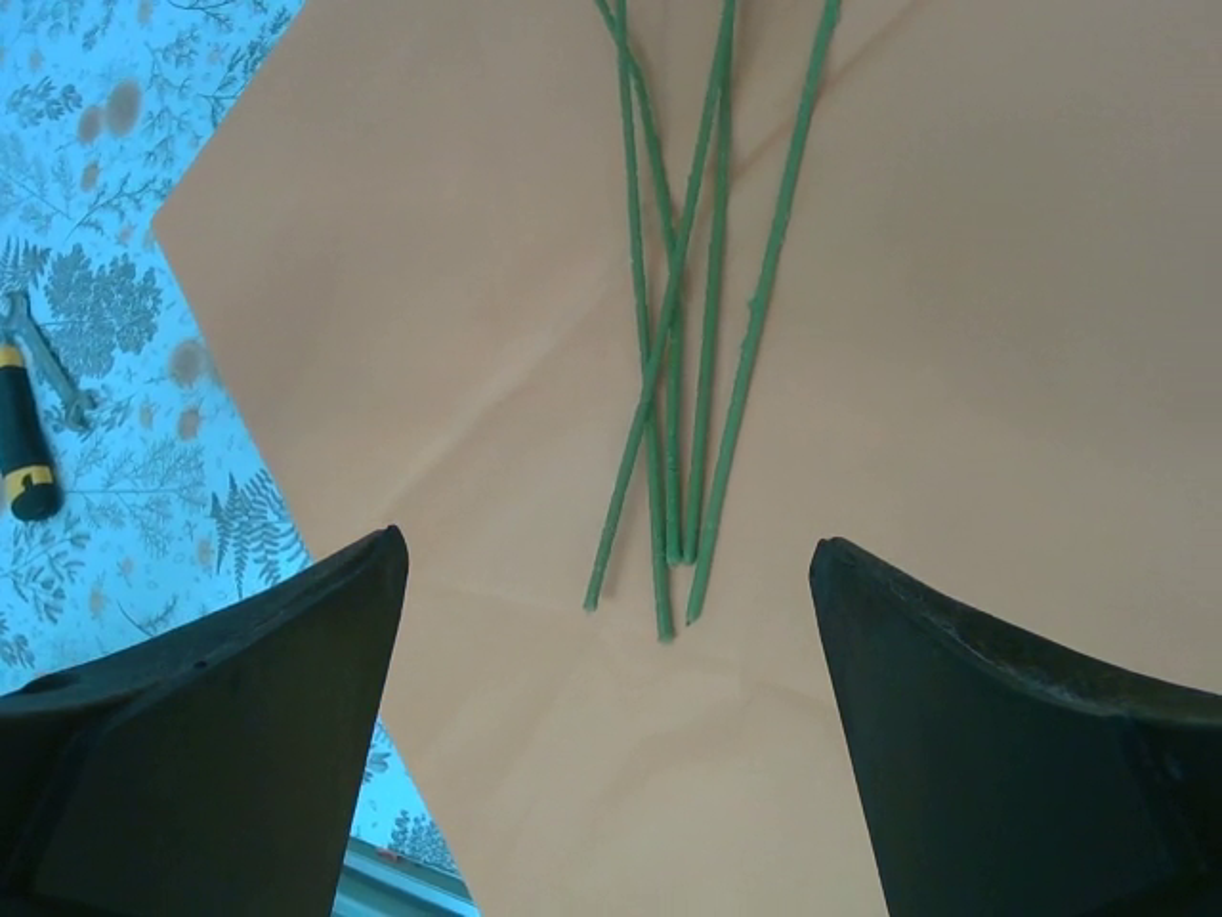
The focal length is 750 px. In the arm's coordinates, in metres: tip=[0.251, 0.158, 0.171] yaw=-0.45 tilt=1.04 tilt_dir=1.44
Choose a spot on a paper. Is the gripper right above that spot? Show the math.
Paper: at (986, 392)
Where the gripper would land: (805, 541)
Error right in the picture ≈ 0.066 m
Error up in the picture ≈ 0.053 m
Picture right, in the arm's axes = (cos(yaw), sin(yaw)) = (cos(-0.45), sin(-0.45)) = (0.900, -0.435)
Picture up, in the arm's axes = (-sin(yaw), cos(yaw)) = (0.435, 0.900)
Move = error right · picture right + error up · picture up = 0.066 · (0.900, -0.435) + 0.053 · (0.435, 0.900) = (0.082, 0.019) m
Target = tip + move = (0.251, 0.158) + (0.082, 0.019) = (0.333, 0.177) m
Length of the move = √(0.082² + 0.019²) = 0.084 m
Lined up (within 0.02 m)? 0.084 ≥ 0.02, so no
